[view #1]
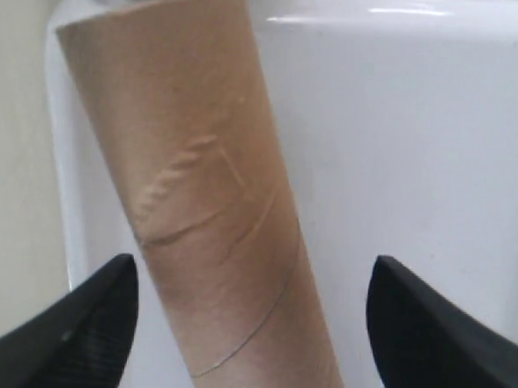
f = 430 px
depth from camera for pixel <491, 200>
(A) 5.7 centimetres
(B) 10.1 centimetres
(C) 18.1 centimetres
C
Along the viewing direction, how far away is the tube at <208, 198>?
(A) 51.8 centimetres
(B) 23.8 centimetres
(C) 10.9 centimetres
C
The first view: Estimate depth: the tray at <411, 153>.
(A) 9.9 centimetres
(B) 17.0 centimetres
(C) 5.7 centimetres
B
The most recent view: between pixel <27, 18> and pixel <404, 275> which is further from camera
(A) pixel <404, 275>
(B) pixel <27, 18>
B
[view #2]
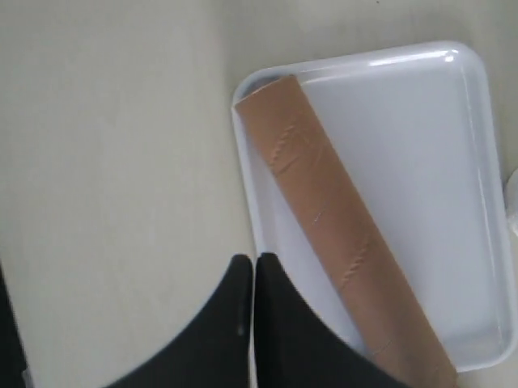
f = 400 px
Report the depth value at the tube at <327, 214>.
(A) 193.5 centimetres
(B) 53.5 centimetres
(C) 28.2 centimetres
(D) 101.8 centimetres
C
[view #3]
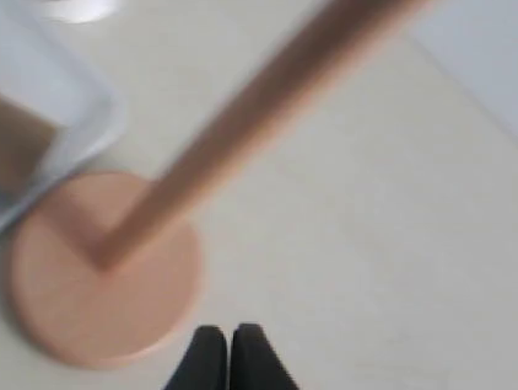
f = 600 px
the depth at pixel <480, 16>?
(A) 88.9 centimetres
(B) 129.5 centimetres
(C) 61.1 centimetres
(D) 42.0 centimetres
C
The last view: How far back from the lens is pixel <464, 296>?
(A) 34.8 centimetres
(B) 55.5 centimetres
B
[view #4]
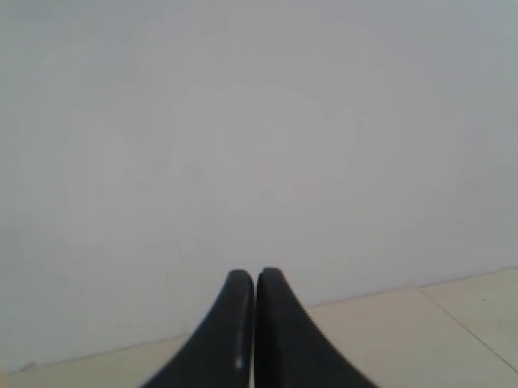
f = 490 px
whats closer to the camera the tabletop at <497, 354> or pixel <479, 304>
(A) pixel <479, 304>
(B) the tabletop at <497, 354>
B
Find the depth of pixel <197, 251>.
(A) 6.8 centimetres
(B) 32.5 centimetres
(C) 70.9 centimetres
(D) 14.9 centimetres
C
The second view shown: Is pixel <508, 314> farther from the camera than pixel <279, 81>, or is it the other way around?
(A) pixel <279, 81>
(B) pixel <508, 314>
B
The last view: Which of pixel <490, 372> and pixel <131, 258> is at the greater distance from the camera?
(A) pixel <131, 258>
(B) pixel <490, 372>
A
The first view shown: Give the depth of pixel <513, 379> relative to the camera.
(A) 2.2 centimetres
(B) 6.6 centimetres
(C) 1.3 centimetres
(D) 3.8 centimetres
B
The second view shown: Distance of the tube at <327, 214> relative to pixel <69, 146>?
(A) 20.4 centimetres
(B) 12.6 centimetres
A
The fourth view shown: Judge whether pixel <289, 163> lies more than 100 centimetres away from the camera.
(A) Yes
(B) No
B
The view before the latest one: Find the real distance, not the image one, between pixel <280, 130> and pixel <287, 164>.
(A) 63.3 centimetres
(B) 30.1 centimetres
B
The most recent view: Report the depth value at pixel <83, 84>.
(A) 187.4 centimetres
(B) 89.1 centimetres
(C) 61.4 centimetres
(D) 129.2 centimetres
C
